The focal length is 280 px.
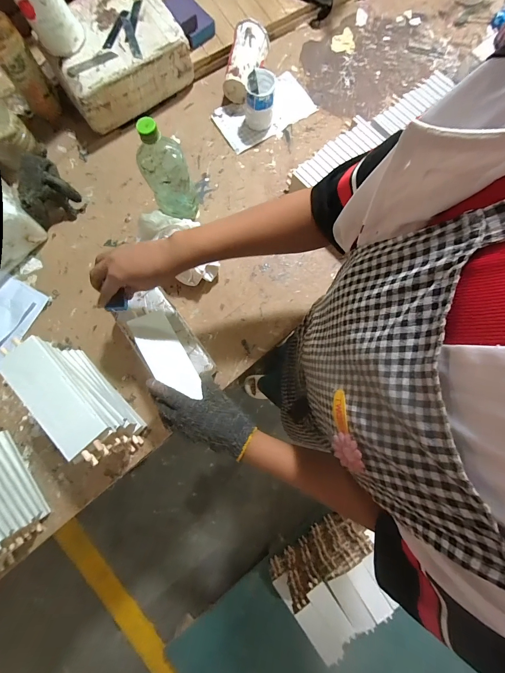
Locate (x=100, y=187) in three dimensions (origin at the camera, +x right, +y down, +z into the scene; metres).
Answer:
(-0.345, -0.337, 0.642)

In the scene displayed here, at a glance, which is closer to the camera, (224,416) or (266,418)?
(224,416)

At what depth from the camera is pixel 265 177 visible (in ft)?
2.120

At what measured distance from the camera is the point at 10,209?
534 millimetres

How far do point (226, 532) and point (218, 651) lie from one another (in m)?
0.362

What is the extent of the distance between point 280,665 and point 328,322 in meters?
1.466

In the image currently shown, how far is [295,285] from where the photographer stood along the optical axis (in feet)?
1.954

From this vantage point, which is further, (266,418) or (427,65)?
(266,418)

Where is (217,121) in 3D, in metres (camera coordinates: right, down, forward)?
(-0.082, -0.506, 0.666)

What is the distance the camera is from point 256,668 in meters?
1.037

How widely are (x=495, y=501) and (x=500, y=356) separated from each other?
0.086 metres

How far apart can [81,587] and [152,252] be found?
1493 millimetres

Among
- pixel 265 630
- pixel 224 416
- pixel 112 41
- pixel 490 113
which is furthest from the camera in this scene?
pixel 265 630

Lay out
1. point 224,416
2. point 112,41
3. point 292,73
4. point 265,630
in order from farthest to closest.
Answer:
point 265,630, point 292,73, point 112,41, point 224,416

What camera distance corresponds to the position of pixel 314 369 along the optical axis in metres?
0.349

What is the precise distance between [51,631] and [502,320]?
1725mm

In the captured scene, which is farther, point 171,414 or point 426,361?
point 171,414

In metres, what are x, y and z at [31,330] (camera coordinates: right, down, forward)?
(-0.450, -0.012, 0.578)

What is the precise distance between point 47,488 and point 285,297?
57.7 centimetres

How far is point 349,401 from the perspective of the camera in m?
0.265

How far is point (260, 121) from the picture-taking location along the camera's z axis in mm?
639

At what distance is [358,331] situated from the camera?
0.257 meters

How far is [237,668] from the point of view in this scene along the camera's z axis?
1.020 m
